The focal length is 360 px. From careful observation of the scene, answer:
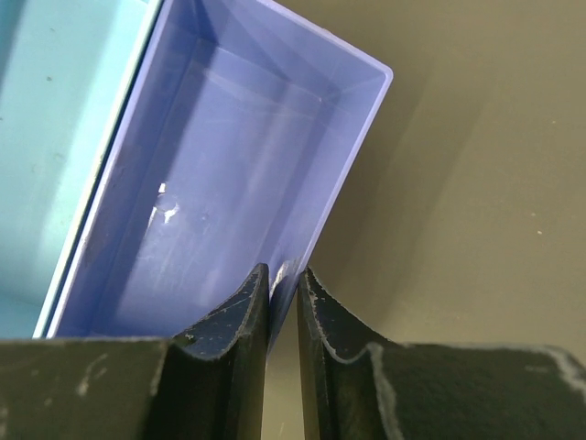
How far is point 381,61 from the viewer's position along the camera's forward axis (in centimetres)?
17.9

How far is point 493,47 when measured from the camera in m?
0.167

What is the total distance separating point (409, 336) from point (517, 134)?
111 mm

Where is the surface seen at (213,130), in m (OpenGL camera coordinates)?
(-0.039, 0.046, -0.177)

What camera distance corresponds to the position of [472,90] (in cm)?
17.0

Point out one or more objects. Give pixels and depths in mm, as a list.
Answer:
- purple bin (211, 183): 181 mm

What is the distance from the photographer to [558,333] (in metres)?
0.167

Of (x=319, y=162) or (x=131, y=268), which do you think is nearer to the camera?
(x=319, y=162)

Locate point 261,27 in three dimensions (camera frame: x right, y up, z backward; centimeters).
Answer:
(-1.1, 7.0, -12.7)

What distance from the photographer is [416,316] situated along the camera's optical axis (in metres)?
0.180

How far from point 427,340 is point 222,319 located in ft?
0.428

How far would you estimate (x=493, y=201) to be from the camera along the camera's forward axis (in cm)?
17.1

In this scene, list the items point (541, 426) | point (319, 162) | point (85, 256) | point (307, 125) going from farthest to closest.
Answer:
point (307, 125), point (319, 162), point (85, 256), point (541, 426)

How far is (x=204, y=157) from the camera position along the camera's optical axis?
0.179 meters

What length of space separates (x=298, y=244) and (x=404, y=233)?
67 millimetres

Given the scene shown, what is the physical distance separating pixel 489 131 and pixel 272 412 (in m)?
0.185

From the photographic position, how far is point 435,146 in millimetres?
175

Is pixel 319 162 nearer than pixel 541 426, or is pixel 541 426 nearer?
pixel 541 426
